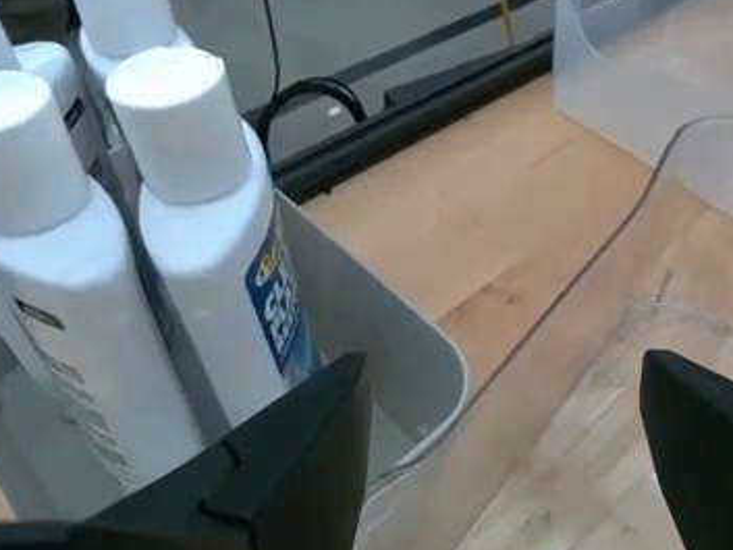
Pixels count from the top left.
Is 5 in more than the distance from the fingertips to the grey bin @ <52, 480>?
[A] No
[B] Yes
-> A
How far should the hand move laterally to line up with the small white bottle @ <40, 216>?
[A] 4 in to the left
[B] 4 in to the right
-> A
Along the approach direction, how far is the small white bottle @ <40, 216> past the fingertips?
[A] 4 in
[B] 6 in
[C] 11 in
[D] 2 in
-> D
